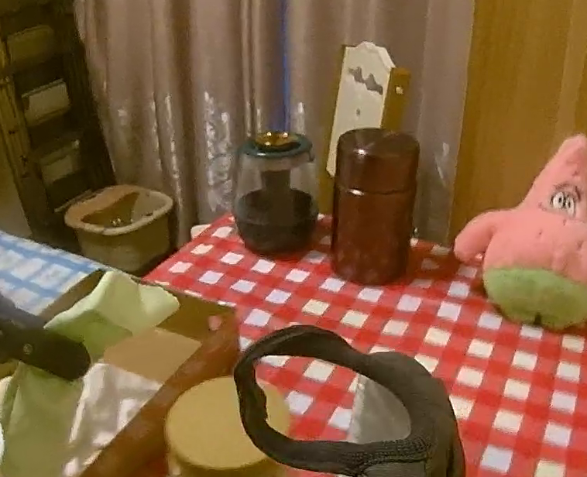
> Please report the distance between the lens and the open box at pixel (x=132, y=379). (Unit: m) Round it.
Close to 0.58 meters.
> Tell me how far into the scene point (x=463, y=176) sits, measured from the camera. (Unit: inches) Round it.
About 33 inches from the camera.
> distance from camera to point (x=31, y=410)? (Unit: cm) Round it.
The depth is 28 centimeters.
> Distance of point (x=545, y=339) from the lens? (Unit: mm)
I'd say 671 millimeters.
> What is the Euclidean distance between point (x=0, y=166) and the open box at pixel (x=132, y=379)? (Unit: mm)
About 1902 millimeters, straight-line.
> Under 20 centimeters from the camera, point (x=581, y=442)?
no
